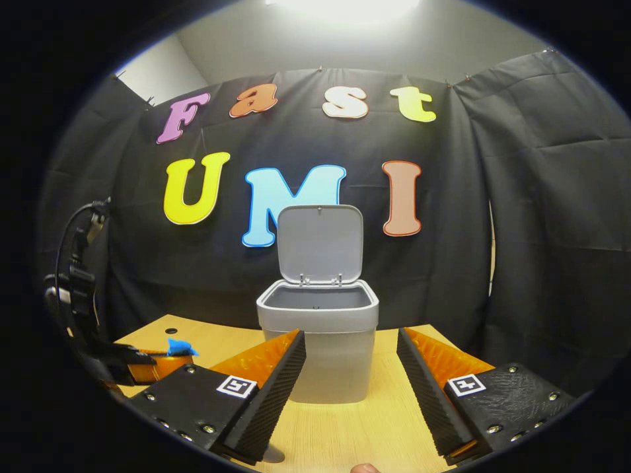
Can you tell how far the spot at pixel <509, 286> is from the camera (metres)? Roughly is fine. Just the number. 0.45
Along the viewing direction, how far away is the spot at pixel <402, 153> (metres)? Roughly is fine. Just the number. 0.66
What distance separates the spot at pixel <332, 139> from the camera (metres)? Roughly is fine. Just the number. 0.68
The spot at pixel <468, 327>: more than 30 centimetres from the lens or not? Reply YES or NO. YES
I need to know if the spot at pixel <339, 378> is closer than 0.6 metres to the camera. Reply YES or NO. YES
